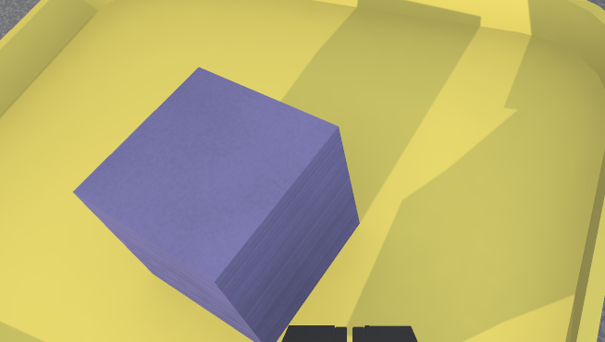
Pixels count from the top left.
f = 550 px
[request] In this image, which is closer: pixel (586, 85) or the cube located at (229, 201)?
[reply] the cube located at (229, 201)
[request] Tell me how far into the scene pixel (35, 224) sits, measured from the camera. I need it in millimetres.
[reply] 161 millimetres
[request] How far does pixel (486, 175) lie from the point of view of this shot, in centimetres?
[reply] 14.1 centimetres
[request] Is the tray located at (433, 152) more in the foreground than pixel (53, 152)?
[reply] yep
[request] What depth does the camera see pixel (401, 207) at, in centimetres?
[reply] 14.1 centimetres
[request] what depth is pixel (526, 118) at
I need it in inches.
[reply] 5.9 inches
